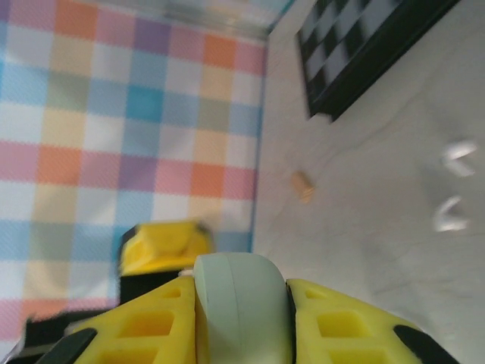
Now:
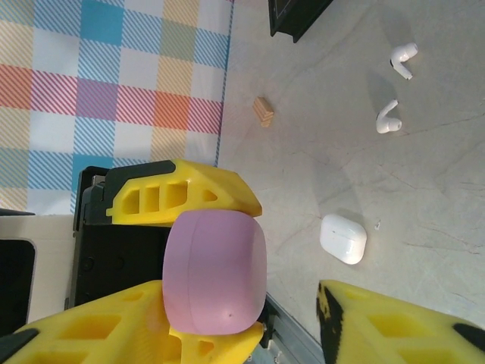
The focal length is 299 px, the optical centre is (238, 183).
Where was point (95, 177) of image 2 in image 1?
hidden
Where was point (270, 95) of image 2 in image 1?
[309, 171]
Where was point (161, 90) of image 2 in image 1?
[198, 161]
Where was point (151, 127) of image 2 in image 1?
[188, 196]
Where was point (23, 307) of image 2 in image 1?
moved
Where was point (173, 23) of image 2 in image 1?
[209, 99]
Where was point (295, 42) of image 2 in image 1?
[332, 121]
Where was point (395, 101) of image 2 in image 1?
[456, 199]
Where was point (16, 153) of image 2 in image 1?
[62, 227]
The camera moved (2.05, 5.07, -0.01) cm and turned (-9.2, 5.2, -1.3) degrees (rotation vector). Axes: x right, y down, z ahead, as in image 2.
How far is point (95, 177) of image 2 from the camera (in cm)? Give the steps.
In image 1: hidden, so can't triangulate
Depth by eye ≈ 15.6 cm
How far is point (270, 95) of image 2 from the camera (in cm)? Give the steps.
In image 1: (309, 171)
Lens distortion: small
With the camera's turn undone = (309, 171) rotated by (9.2, -5.2, 1.3) degrees = (283, 124)
Parallax in y = 124 - 95 = 29 px
Pixels from centre = 124 - 183 = -59 px
Depth = (focal length · move down - pixels from centre · move ahead) / parallax = (299 · 5.07 - (-59) · (-0.01)) / 29 = (1515.93 - 0.59) / 29 = 1515.34 / 29 = 52.3 cm
